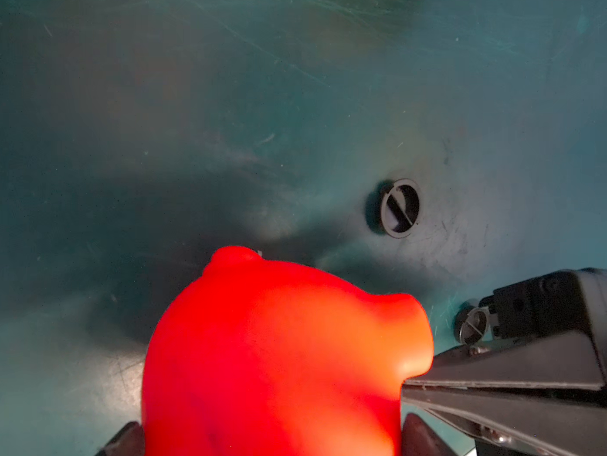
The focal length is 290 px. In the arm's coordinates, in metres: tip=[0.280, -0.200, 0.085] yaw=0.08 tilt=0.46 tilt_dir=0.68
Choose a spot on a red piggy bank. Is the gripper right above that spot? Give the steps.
Red piggy bank: at (284, 356)
Going straight down, the gripper lands at: (270, 409)
Offset right in the image ~ 0.003 m
Offset up in the image ~ 0.020 m
Image right, in the arm's axes = (cos(yaw), sin(yaw)) = (cos(0.08), sin(0.08)) = (0.997, 0.080)
Image up, in the arm's axes = (-sin(yaw), cos(yaw)) = (-0.080, 0.997)
Move = offset right * image right + offset up * image up = 0.003 * (0.997, 0.080) + 0.020 * (-0.080, 0.997) = (0.001, 0.020) m
New position = tip + move = (0.280, -0.200) + (0.001, 0.020) = (0.281, -0.180) m
Length of the move = sqrt(0.001**2 + 0.020**2) = 0.02002 m
Lined up (within 0.02 m)? 0.02002 >= 0.02, so no
